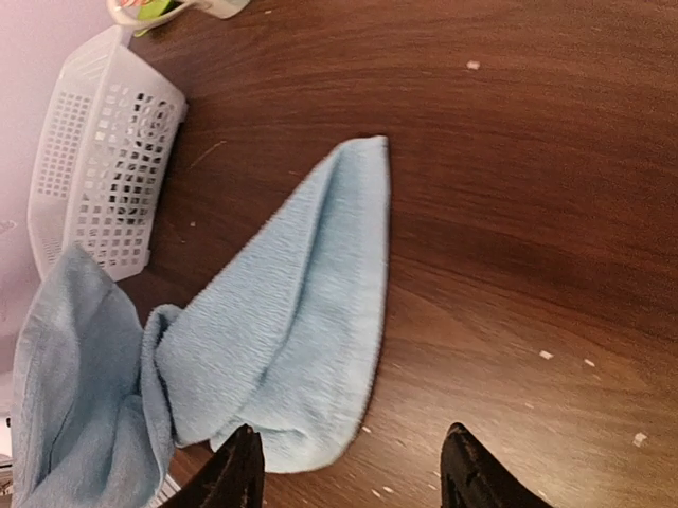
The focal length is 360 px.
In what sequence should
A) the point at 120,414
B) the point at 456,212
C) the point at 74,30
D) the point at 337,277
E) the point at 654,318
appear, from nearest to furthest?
the point at 654,318, the point at 456,212, the point at 337,277, the point at 120,414, the point at 74,30

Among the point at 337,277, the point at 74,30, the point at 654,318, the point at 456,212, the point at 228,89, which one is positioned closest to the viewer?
the point at 654,318

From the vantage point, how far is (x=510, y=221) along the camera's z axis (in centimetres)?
15.6

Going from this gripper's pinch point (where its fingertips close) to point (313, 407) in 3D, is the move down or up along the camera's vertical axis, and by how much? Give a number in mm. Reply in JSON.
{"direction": "down", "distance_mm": 35}

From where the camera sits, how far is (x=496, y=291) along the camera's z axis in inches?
6.23

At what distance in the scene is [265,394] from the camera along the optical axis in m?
0.215

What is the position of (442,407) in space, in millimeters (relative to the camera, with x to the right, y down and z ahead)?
(51, 80, 169)

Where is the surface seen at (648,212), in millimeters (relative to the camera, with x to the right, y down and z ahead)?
(135, -18, 119)

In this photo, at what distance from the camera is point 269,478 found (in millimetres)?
235

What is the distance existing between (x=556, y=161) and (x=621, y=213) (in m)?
0.039

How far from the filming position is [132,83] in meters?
0.244

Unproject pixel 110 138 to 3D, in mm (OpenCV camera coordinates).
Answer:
(-194, -95, 245)

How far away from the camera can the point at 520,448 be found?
5.67 inches

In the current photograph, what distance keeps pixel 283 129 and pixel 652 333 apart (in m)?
0.250

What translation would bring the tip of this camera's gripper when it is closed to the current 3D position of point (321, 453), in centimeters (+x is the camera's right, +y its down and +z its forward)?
(-1.5, 6.6, 9.9)

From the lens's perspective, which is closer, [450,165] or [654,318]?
[654,318]

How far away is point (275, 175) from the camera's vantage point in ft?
0.790

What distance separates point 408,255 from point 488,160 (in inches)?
2.52

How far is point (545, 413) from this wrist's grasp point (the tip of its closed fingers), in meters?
0.107

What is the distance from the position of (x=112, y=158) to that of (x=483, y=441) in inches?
13.15

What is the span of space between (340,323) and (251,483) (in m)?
0.121

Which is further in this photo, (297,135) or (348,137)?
(297,135)

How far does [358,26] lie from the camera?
0.209 metres

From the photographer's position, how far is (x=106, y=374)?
0.736ft

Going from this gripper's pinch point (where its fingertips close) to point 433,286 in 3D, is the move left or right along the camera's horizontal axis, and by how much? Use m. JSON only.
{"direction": "right", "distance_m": 0.043}

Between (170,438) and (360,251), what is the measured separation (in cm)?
22.1
